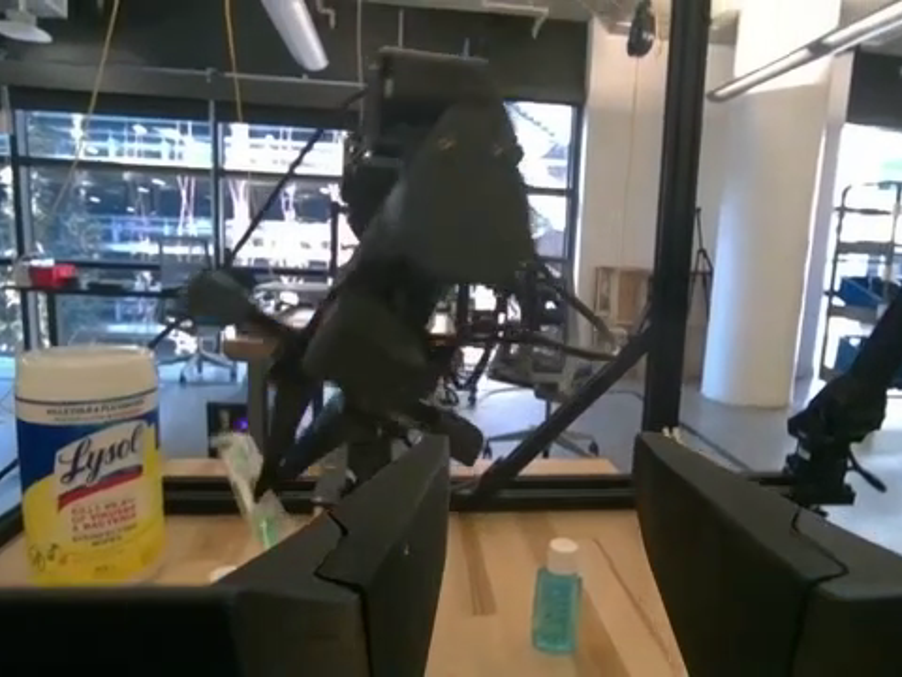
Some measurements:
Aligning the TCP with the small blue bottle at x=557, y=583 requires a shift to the right.
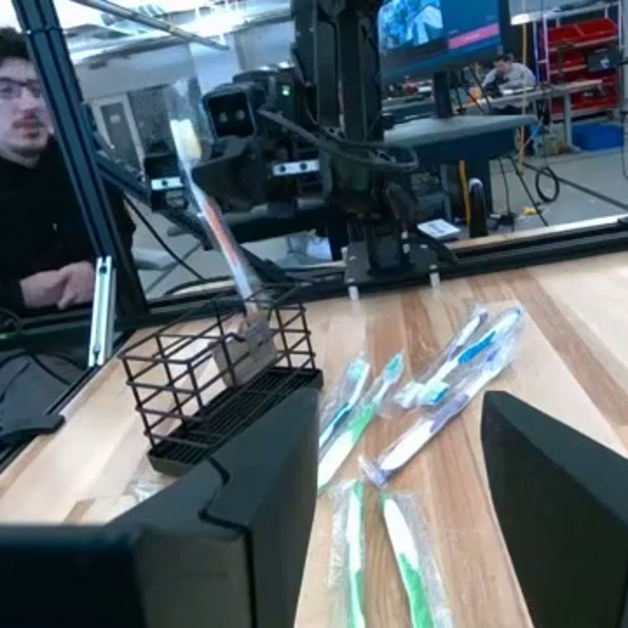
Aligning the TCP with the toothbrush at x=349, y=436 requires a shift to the left.
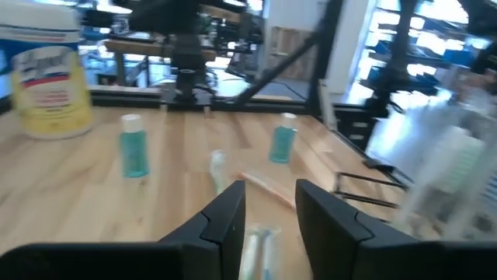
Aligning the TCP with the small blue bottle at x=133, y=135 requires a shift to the left.
